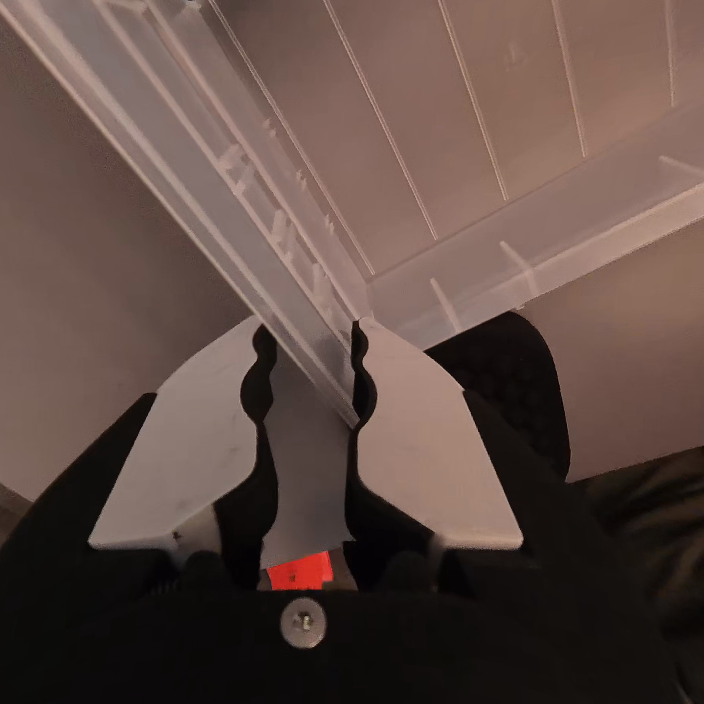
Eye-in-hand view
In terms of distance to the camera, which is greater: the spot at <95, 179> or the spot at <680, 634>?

spot at <680, 634>

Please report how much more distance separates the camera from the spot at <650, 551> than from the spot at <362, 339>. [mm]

245

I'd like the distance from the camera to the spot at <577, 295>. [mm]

224

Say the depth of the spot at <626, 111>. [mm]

173

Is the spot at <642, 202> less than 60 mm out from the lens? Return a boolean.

false

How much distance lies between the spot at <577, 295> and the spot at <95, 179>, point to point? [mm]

245

